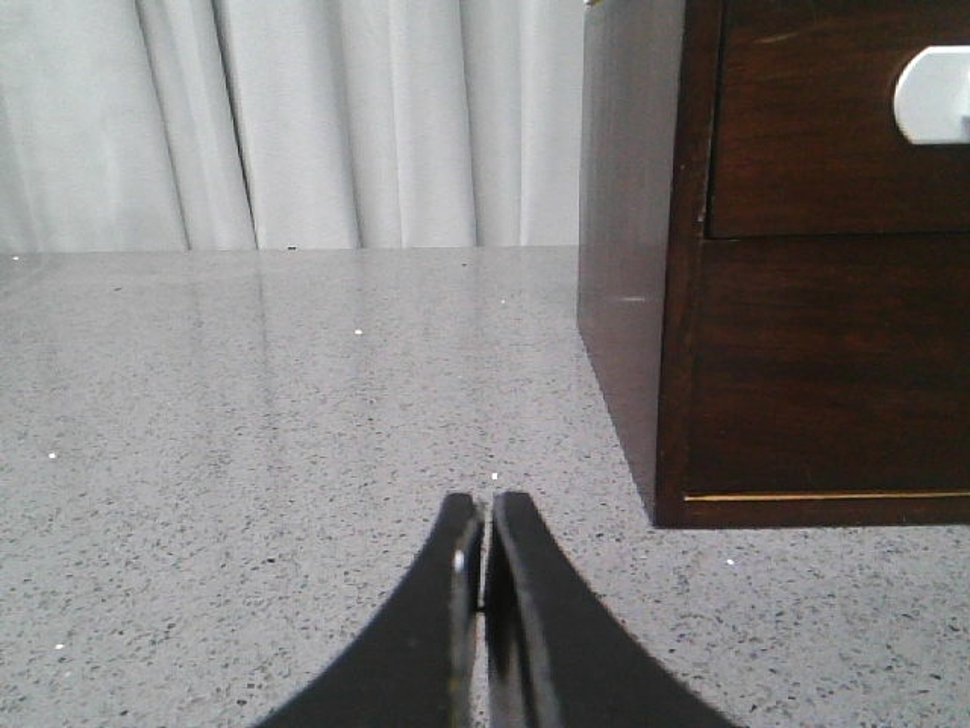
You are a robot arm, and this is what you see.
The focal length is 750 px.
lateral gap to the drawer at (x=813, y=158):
right: 11.1 cm
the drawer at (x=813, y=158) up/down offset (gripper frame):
up: 3.9 cm
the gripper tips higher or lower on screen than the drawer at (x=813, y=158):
lower
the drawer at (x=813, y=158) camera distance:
24.9 cm
